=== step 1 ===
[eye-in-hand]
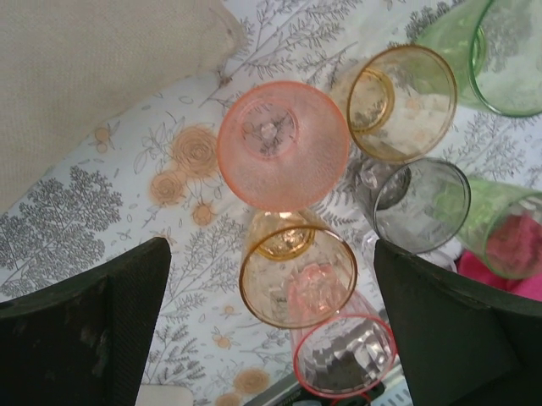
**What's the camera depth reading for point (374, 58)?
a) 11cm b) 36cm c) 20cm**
c) 20cm

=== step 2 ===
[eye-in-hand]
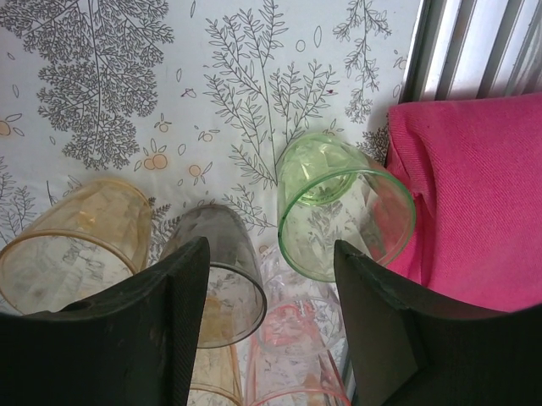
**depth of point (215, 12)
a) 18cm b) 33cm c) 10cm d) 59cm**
a) 18cm

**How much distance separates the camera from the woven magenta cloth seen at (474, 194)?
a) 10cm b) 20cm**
b) 20cm

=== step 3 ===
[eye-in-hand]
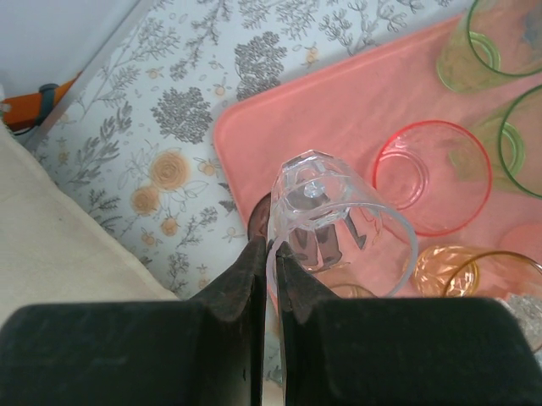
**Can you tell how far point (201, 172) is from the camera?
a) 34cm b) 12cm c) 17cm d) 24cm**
a) 34cm

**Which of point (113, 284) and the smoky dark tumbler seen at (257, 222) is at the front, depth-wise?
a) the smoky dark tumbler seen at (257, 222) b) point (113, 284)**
b) point (113, 284)

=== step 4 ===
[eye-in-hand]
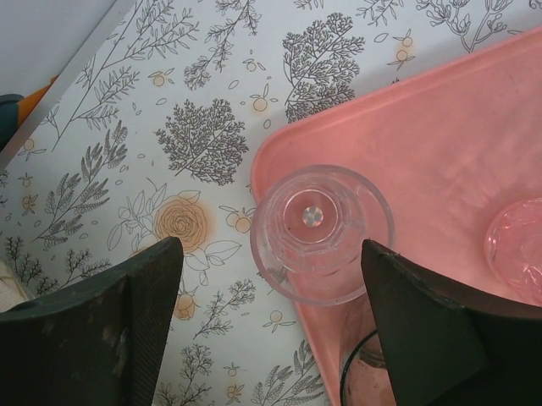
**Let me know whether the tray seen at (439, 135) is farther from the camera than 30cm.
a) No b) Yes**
a) No

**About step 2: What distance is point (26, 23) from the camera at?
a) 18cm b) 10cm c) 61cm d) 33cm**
a) 18cm

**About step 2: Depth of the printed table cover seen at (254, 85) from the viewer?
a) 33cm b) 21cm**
b) 21cm

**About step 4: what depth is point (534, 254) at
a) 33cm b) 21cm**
b) 21cm

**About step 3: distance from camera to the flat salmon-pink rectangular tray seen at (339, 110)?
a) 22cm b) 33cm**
b) 33cm

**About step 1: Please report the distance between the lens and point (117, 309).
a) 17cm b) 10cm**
b) 10cm

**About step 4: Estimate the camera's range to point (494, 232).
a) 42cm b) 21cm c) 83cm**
b) 21cm

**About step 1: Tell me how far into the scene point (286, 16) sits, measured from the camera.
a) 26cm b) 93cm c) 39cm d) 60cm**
a) 26cm

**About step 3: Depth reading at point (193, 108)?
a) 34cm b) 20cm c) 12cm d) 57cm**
a) 34cm

